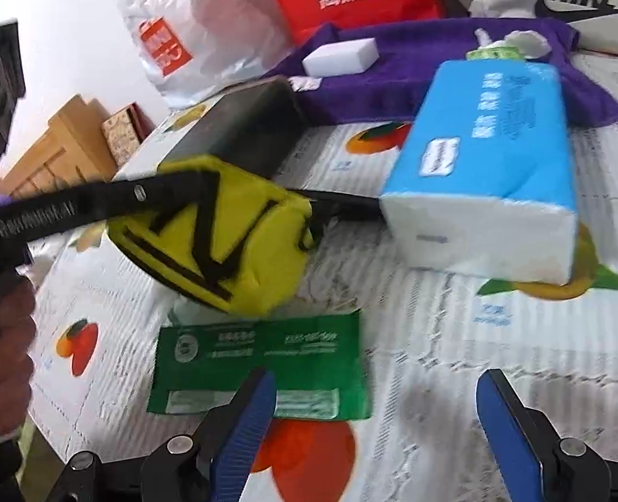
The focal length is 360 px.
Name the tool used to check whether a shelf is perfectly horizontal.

A spirit level

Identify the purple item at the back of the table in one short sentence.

It is a purple cloth that looks like a towel.

I need the actual distance from the pouch at (217, 239) to the flat green packet at (314, 362), not the on-screen one. No need to be exact.

3 inches.

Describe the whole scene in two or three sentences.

A table with a fruit-patterned white cover holds a blue and white box, a flat green packet and a yellow item with black stripes. Two dark gripper fingers with blue inner pads reach in from the bottom, and a black arm with white lettering comes in from the left. A purple cloth and plastic bags are in the background.

In this photo, does the pouch at (217, 239) lie less than 16 inches from the point the shot was taken from?

Yes.

Which is farther from the spot the photo was taken from, pixel (482, 77) or pixel (484, 215)?

Pixel (482, 77).

depth of the flat green packet at (314, 362)
No need to be exact.

7 inches.

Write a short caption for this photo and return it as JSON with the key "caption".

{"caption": "A robot gripper over a table with a fruit-patterned cover and colorful packages"}

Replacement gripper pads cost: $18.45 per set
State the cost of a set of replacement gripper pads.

$18.45 per set

